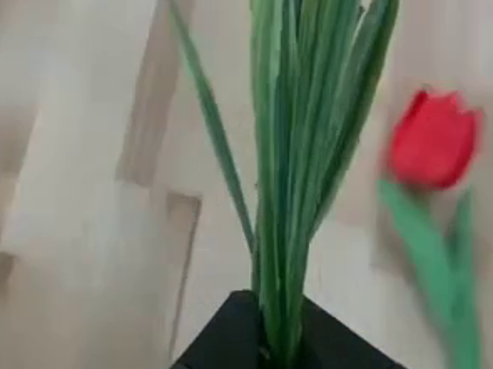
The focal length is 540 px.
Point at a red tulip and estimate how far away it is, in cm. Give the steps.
Pixel: (433, 141)
Edges: (395, 130), (476, 150)
Size in pixels = √((476 − 395)² + (150 − 130)²) = 83 px
True size ≈ 4.1 cm
Distance from the camera = focal length × true size ÷ size in pixels = 540 × 4.1 ÷ 83 = 26.7 cm
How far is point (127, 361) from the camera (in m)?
0.256
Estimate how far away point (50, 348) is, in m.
0.256
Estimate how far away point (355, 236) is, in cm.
28.1
